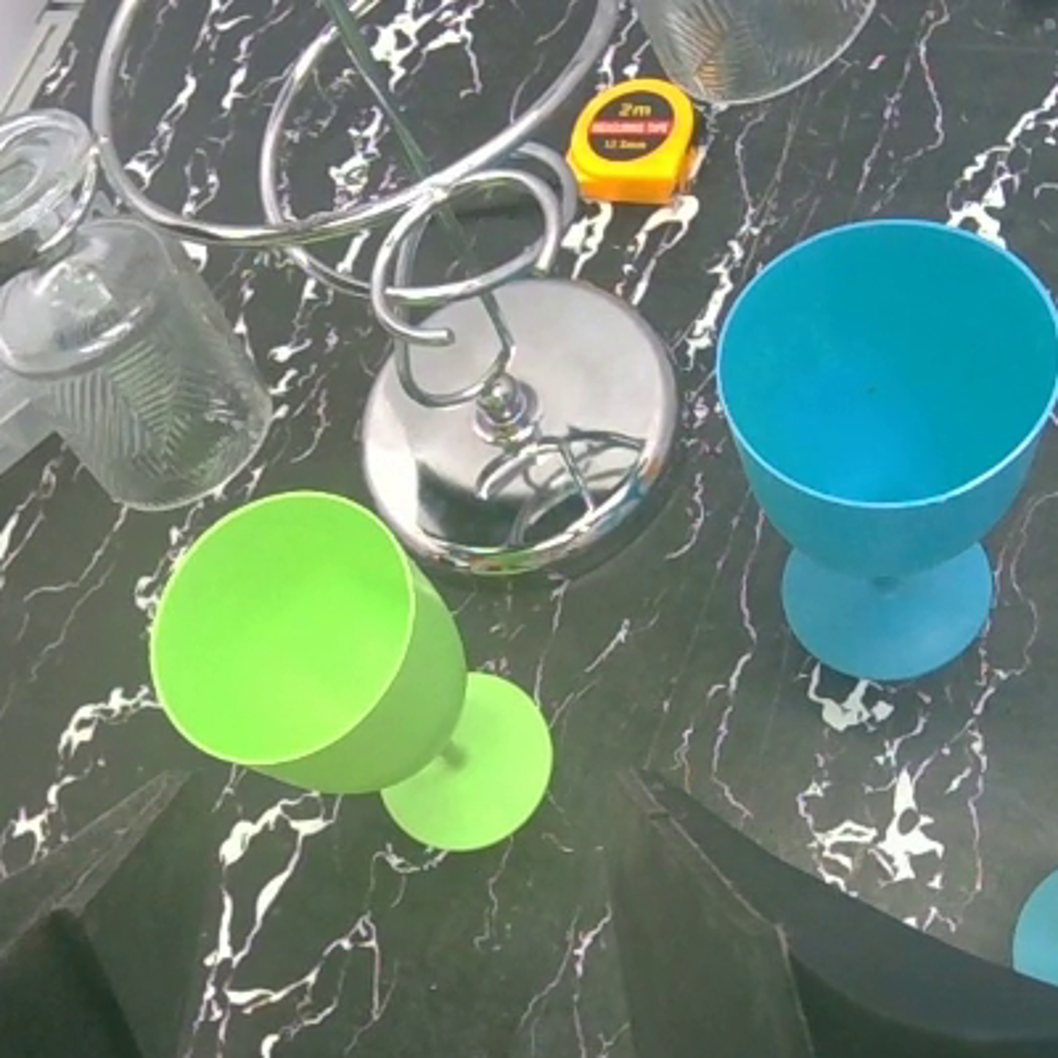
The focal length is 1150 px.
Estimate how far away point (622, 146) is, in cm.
52.3
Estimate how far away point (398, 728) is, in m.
0.328
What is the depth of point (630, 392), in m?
0.481
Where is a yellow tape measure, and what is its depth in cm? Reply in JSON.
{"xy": [633, 138], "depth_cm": 52.3}
